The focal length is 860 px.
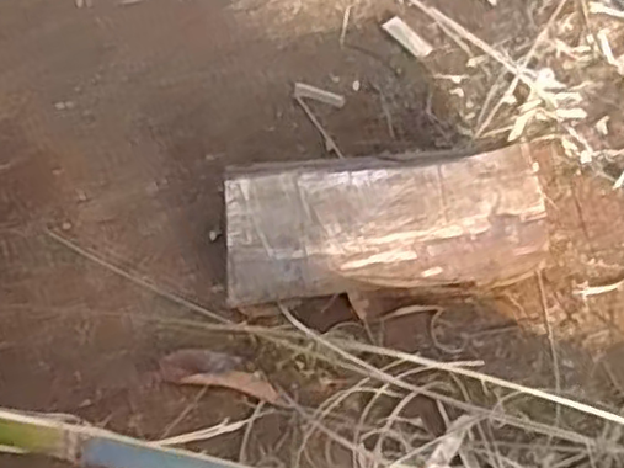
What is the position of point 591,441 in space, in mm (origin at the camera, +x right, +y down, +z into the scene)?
(253, 188, 764)

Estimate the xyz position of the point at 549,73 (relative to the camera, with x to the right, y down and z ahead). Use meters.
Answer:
(0.275, -0.186, 0.980)

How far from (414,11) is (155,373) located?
0.527m

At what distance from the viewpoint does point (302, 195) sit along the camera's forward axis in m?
0.761

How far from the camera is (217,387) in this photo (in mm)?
773

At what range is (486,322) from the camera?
2.724 feet

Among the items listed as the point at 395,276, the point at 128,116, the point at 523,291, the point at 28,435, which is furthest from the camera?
the point at 128,116

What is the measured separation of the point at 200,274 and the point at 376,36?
36.3 cm

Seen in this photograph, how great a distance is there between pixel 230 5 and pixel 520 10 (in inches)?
13.66

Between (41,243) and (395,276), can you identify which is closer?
(395,276)

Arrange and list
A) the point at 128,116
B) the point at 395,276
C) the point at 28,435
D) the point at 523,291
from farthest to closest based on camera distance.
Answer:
the point at 128,116, the point at 523,291, the point at 395,276, the point at 28,435

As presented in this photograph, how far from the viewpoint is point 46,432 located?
0.445m

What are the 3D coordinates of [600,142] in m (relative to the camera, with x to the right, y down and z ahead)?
(0.320, -0.102, 0.938)

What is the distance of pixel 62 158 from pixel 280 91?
0.247 metres

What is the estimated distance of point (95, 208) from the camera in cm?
89.5

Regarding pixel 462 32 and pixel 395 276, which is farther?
pixel 462 32

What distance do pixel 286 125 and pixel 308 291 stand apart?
24.7 centimetres

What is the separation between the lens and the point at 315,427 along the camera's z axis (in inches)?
30.45

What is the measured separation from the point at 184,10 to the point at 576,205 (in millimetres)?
505

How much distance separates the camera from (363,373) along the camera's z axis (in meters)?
0.798

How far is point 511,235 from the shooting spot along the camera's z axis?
0.762 meters

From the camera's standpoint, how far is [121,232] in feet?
2.891

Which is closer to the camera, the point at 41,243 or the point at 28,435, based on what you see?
the point at 28,435
